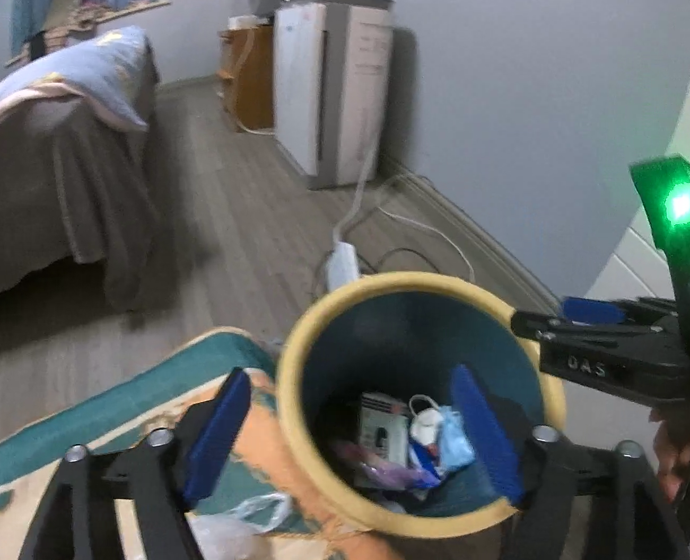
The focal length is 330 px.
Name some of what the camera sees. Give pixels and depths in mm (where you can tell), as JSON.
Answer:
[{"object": "clear plastic bag", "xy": [243, 513]}, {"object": "rug", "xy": [105, 423], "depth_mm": 213}]

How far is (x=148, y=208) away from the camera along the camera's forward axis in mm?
658

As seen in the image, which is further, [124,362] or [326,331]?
[124,362]

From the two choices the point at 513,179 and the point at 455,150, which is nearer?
the point at 513,179

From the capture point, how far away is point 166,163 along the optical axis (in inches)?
43.32

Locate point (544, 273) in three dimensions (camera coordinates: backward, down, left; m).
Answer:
(-0.622, -0.017, -0.437)

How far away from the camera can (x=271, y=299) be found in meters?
0.66

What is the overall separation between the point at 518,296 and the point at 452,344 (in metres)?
0.42

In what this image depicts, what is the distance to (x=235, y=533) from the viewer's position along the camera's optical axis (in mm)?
157

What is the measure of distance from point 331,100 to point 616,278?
786 millimetres

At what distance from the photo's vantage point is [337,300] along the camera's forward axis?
1.021 ft

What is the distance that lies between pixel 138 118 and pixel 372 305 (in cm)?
60.0

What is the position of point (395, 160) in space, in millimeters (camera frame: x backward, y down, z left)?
(-997, -388, -163)

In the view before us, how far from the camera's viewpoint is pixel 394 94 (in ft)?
2.91

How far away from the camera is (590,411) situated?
1.280 ft

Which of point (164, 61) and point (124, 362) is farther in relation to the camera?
point (164, 61)

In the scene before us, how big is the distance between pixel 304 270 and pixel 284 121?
2.026 feet

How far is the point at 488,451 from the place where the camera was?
0.268 feet
